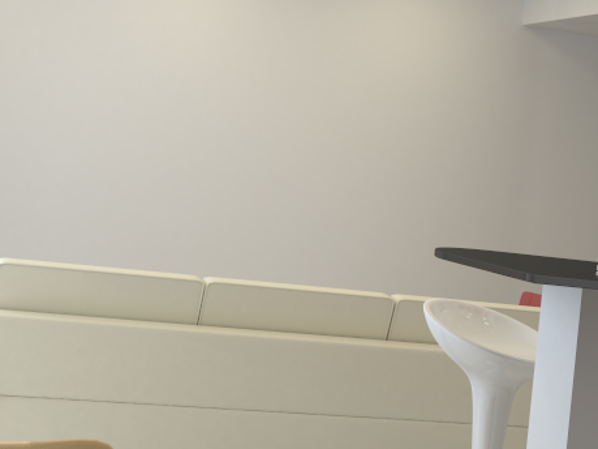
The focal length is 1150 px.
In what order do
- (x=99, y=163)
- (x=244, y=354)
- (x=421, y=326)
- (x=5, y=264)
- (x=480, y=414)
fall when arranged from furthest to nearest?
(x=99, y=163) → (x=421, y=326) → (x=244, y=354) → (x=5, y=264) → (x=480, y=414)

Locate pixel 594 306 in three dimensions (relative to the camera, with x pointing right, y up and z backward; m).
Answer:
(0.78, -0.21, -3.17)

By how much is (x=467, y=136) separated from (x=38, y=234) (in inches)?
138

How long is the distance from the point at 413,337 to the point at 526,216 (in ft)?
16.9

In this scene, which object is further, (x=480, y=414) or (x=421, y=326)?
(x=421, y=326)

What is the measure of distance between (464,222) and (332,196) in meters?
1.16

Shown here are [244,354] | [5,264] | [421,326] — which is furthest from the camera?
[421,326]

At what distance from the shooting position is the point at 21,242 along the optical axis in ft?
27.3

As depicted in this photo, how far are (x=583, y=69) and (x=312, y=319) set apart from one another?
5908 millimetres

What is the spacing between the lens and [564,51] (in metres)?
9.67

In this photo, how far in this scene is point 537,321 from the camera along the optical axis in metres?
4.89

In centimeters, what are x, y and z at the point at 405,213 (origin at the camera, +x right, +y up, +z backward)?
(85, 10, -931)

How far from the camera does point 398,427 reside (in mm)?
4720

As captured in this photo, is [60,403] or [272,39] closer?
[60,403]

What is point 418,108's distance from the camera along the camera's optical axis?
928 cm

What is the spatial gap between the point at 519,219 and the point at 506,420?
6.14 meters

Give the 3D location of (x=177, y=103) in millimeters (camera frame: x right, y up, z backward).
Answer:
(-911, 902, -8616)

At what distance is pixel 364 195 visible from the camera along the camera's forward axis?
9186mm

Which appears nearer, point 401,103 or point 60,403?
point 60,403

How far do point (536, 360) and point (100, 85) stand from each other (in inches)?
223

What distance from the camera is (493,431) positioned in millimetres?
3656

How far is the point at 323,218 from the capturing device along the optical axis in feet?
29.8

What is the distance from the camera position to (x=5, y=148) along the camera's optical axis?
8.22 m
